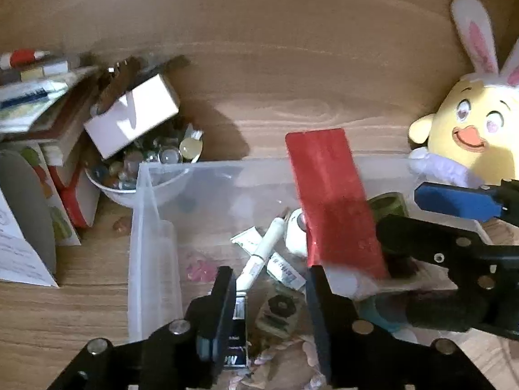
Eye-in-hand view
how long is the thing, the red packet @ column 338, row 216
A) 0.271m
B) 0.063m
C) 0.103m
D) 0.167m
C)
